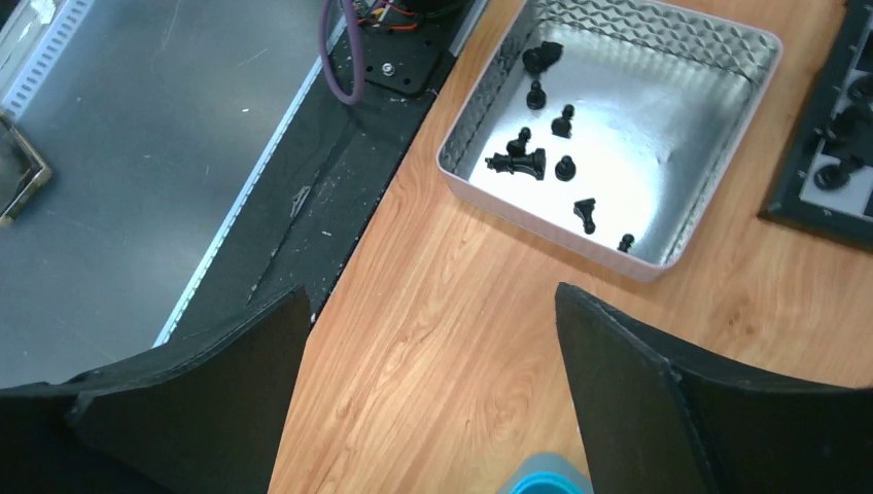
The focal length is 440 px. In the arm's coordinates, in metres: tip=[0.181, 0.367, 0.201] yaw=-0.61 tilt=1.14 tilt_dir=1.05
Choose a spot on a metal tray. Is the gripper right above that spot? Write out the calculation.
Metal tray: at (662, 72)
Spot straight below the gripper: (477, 332)
Offset right in the picture: about 0.148 m
Offset up in the picture: about 0.193 m
Picture right, in the arm's axes = (cos(yaw), sin(yaw)) = (cos(-0.61), sin(-0.61)) = (0.820, -0.573)
Picture up, in the arm's axes = (-sin(yaw), cos(yaw)) = (0.573, 0.820)
Move = offset right * picture right + offset up * picture up = 0.148 * (0.820, -0.573) + 0.193 * (0.573, 0.820) = (0.232, 0.073) m
Target = tip + move = (0.181, 0.367) + (0.232, 0.073) = (0.413, 0.440) m
Distance to move = sqrt(0.232^2 + 0.073^2) = 0.243 m
Lined up (within 0.02 m)? 0.243 >= 0.02, so no
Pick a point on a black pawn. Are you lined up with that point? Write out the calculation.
Black pawn: at (565, 169)
Spot straight below the gripper: (477, 332)
Offset right in the picture: about 0.071 m
Offset up in the picture: about 0.117 m
Picture right, in the arm's axes = (cos(yaw), sin(yaw)) = (cos(-0.61), sin(-0.61)) = (0.820, -0.573)
Picture up, in the arm's axes = (-sin(yaw), cos(yaw)) = (0.573, 0.820)
Move = offset right * picture right + offset up * picture up = 0.071 * (0.820, -0.573) + 0.117 * (0.573, 0.820) = (0.125, 0.055) m
Target = tip + move = (0.181, 0.367) + (0.125, 0.055) = (0.306, 0.422) m
Distance to move = sqrt(0.125^2 + 0.055^2) = 0.137 m
Lined up (within 0.02 m)? 0.137 >= 0.02, so no
